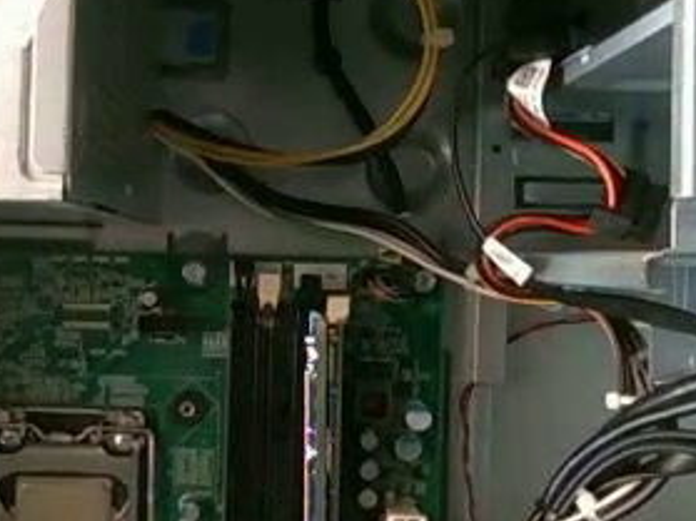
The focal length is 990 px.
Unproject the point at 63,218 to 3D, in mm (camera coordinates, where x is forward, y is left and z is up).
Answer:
(303, 89, 13)

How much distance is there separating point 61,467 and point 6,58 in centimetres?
17.0

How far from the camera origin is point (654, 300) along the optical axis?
0.26 m

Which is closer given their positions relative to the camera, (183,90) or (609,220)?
(609,220)

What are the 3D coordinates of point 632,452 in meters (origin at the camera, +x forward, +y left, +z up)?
(0.262, -0.073, -0.049)

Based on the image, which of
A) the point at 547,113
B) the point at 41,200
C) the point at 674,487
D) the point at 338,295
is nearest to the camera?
the point at 41,200

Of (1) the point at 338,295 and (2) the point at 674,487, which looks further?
(2) the point at 674,487

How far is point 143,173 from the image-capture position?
278mm

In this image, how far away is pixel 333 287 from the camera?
1.017ft

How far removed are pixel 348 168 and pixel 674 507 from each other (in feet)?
0.53

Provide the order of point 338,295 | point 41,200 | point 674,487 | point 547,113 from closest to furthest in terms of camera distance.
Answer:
point 41,200
point 547,113
point 338,295
point 674,487

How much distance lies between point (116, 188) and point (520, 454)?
175mm

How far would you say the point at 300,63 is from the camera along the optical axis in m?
0.32

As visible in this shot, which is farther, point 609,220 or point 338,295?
point 338,295

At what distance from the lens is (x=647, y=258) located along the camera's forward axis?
0.18m

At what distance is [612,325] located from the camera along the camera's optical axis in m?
0.29

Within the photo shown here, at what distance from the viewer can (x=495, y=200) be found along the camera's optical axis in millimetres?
325

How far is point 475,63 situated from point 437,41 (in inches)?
2.28

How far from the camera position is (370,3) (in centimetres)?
32.5

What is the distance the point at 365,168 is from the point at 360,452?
0.09 m

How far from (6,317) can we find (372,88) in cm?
13.9

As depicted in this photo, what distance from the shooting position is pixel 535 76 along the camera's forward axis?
26.0cm

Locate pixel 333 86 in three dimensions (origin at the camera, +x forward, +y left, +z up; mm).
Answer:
(323, 5, 57)
